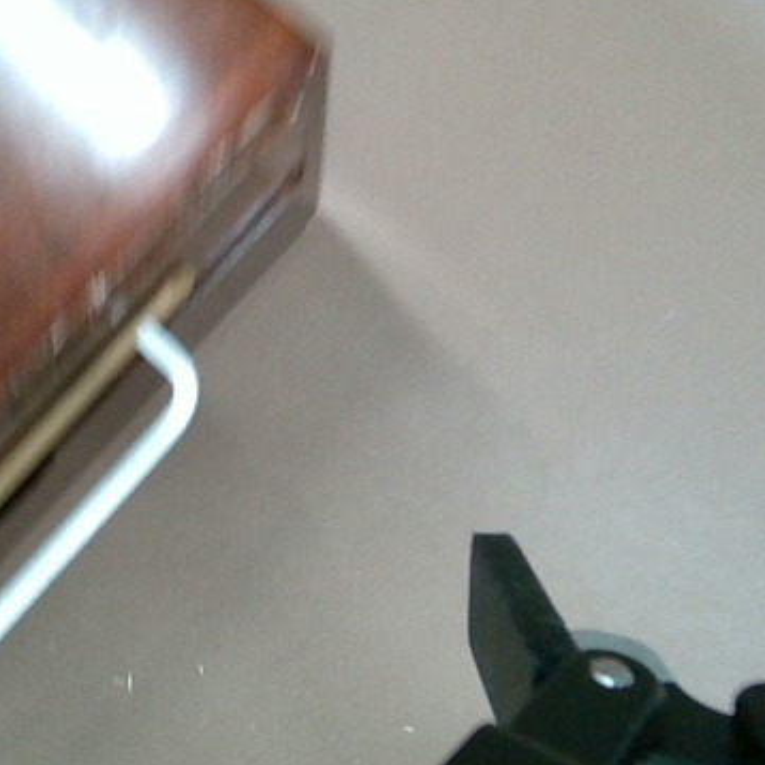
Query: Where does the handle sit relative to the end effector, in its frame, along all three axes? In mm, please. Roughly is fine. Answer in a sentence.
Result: In the tool frame, the handle is offset from the fingertips by 28mm to the left, 26mm up and 105mm forward.
